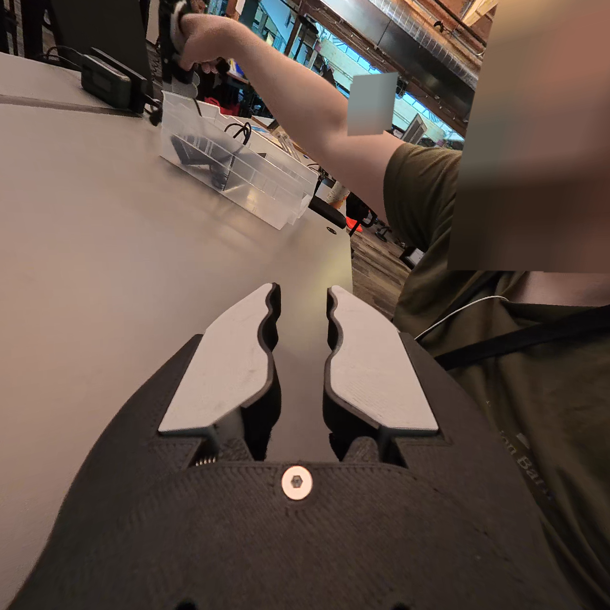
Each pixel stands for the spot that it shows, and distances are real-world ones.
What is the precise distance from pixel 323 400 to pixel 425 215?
0.363 meters

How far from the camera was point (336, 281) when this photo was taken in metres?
0.493

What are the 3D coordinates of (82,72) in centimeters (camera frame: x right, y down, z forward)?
(-44.4, -46.4, 51.1)

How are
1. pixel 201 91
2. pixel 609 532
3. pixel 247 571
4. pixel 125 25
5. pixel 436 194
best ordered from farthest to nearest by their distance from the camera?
pixel 201 91 → pixel 125 25 → pixel 436 194 → pixel 609 532 → pixel 247 571

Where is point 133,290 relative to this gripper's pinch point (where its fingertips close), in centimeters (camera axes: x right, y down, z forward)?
(-16.2, -0.4, 9.8)

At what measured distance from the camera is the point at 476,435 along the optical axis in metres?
0.062

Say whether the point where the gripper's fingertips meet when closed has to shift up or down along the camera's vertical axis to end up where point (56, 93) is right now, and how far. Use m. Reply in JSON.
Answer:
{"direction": "up", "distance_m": 0.365}

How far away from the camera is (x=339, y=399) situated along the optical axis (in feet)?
0.230

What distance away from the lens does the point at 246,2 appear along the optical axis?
4.872 metres

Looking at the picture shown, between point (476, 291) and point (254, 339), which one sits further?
point (476, 291)

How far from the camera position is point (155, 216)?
343 mm

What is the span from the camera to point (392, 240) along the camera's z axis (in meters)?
4.693

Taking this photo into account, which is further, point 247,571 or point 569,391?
point 569,391

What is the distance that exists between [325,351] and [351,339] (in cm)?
24.0

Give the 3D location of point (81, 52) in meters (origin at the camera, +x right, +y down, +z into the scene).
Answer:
(-0.602, -0.679, 0.688)

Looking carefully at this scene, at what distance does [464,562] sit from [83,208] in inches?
15.48

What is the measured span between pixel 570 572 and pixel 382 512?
0.259 m

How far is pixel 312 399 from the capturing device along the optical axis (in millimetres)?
259

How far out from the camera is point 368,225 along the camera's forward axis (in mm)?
2430

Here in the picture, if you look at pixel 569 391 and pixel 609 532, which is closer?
pixel 609 532

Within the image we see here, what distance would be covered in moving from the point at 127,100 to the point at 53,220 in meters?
0.495

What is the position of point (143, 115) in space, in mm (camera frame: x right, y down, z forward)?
(-378, -443, 600)

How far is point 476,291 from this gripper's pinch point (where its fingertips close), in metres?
0.259

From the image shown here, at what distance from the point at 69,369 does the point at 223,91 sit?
513.8 cm

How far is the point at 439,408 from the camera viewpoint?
0.223ft

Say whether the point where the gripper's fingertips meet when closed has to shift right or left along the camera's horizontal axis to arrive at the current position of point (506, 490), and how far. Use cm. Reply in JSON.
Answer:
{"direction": "right", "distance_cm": 4.1}

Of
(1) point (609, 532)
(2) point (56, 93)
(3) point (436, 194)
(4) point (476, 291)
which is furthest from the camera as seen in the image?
(2) point (56, 93)
